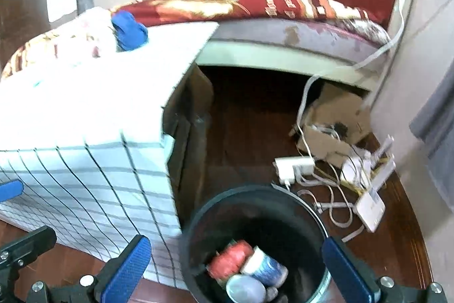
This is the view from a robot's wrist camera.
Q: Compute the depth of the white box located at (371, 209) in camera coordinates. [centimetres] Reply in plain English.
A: The camera sees the white box located at (371, 209) at a depth of 58.4cm.
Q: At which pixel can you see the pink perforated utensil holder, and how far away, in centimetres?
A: I'd need a view that shows the pink perforated utensil holder, and this one doesn't.
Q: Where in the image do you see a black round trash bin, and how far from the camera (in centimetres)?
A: (314, 224), 33.2cm
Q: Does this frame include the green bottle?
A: no
